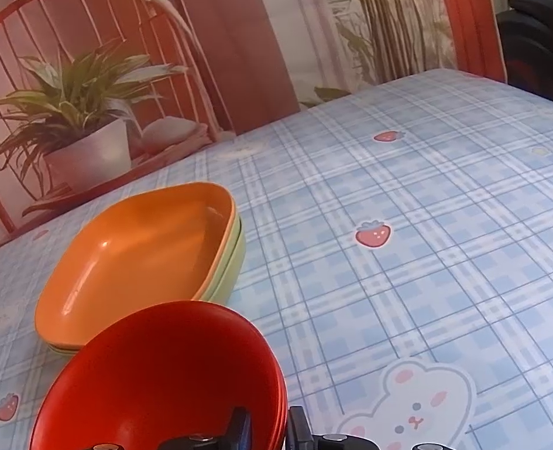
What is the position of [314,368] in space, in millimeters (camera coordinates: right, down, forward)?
(20, 73, 217)

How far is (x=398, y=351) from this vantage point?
0.209 metres

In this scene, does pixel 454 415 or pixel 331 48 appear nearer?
pixel 454 415

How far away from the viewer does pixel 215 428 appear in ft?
0.527

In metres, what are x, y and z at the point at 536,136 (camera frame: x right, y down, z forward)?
(0.235, -0.092, 0.347)

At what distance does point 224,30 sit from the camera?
0.607 meters

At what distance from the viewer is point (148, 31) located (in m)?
0.580

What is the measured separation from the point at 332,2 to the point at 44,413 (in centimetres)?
65.0

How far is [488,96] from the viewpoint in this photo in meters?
0.443

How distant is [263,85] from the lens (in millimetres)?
666

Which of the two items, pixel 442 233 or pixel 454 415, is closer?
pixel 454 415

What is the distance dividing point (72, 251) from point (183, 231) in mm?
91

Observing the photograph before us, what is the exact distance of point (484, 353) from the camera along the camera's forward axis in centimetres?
19.1

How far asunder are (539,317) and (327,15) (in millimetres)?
566

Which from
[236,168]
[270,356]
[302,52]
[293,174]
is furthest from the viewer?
[302,52]

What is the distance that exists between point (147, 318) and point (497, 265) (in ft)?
0.640

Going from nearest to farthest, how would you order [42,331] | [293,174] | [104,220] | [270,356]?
[270,356] → [42,331] → [104,220] → [293,174]

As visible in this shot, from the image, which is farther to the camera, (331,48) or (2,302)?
(331,48)

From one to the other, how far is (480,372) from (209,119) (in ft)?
1.913

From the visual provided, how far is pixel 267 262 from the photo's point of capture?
307 millimetres

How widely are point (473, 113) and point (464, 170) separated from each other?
125 millimetres

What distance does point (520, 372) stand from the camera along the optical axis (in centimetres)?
17.5

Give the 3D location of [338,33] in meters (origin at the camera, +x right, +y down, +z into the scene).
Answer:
(0.095, -0.303, 0.637)
